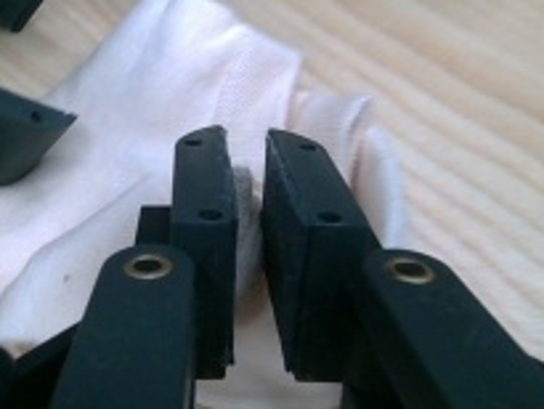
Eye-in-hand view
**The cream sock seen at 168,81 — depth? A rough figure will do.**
Around 11 cm.

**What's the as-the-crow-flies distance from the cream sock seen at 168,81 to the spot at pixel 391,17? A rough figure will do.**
They're about 10 cm apart.

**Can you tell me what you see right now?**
I see the two fingers of my gripper over a pale, crumpled piece of fabric that looks like a sock, lying on a light wooden surface.

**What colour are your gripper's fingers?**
Black

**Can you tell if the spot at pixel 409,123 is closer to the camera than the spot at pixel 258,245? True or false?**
False

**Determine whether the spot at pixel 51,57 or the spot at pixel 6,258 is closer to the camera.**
That's the spot at pixel 6,258.

